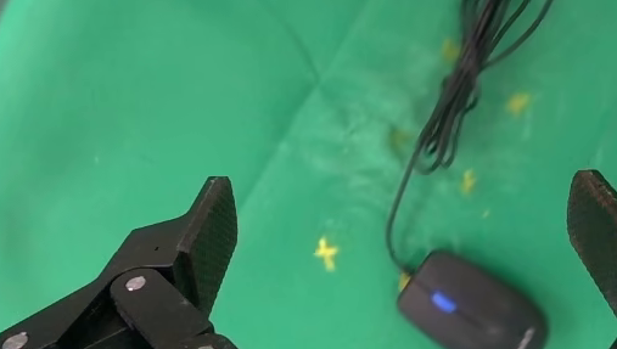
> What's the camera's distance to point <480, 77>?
12.1 inches
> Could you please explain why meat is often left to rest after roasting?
Resting lets the juices settle back through the meat, so less is lost when it is carved.
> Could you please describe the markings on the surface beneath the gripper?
The surface has several small yellow marks, with the clearest one shaped like a cross.
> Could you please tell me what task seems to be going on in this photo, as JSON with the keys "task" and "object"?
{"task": "reaching towards an object, apparently to pick it up", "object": "corded computer mouse"}
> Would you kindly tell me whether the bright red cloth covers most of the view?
The covering is green, not red.
